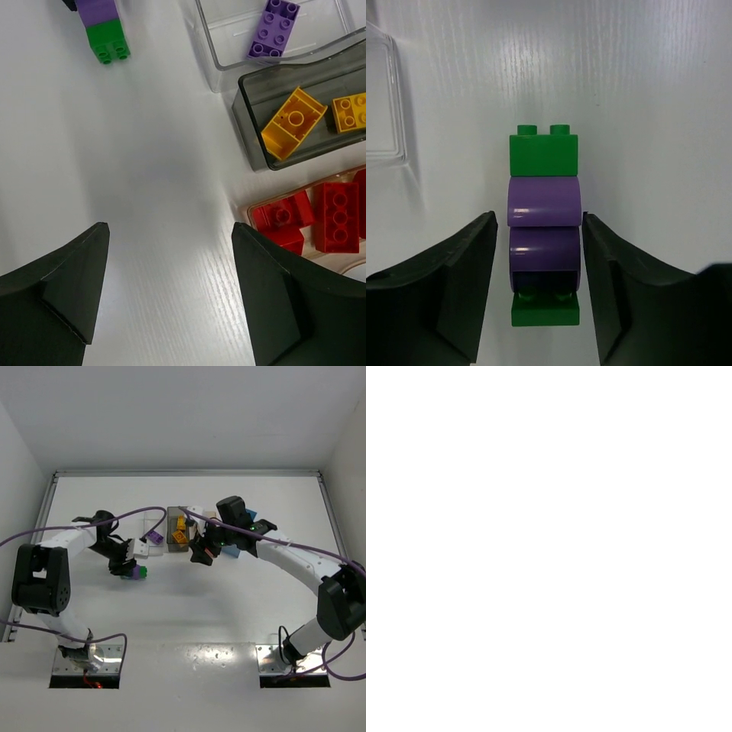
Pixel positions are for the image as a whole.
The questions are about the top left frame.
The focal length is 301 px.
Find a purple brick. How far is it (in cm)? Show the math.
Location: (273, 26)
Endpoints: (258, 25), (289, 37)
Size in pixels = sqrt((289 - 258)^2 + (37 - 25)^2) = 33 px
Actual size ≈ 3.2 cm
Distance from the camera = focal length * actual size / size in pixels = 301 * 3.2 / 33 = 29.2 cm
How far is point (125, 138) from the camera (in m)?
0.302
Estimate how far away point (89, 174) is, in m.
0.301
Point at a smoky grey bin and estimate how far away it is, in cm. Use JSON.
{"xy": [249, 122], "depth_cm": 24.3}
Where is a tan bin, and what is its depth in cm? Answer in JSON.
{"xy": [309, 220], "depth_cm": 27.2}
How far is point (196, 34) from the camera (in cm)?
30.6
